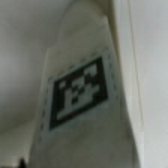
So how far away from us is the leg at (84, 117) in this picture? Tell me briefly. The camera sees the leg at (84, 117) at a depth of 0.081 metres.
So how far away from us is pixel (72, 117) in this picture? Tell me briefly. The camera sees pixel (72, 117) at a depth of 0.083 metres.
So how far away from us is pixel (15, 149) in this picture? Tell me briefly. The camera sees pixel (15, 149) at a depth of 0.147 metres.
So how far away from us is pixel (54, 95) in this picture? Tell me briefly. The camera sees pixel (54, 95) at a depth of 0.094 metres.
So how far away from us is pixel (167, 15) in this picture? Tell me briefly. The camera sees pixel (167, 15) at a depth of 0.118 metres.
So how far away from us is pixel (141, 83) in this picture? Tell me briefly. The camera sees pixel (141, 83) at a depth of 0.126 metres.
